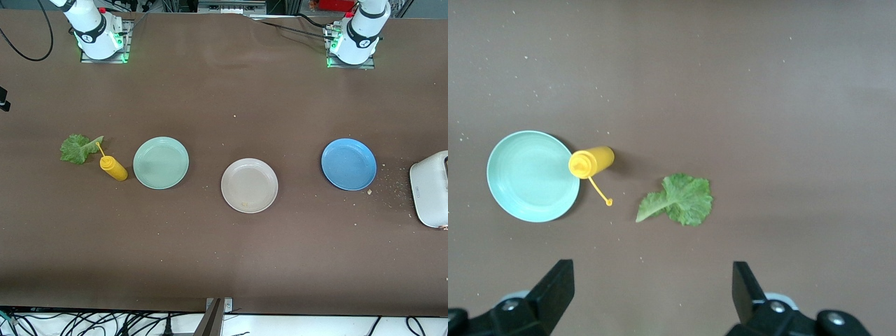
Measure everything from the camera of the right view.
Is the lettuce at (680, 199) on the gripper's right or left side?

right

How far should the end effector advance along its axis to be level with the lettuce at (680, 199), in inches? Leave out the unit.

16.3

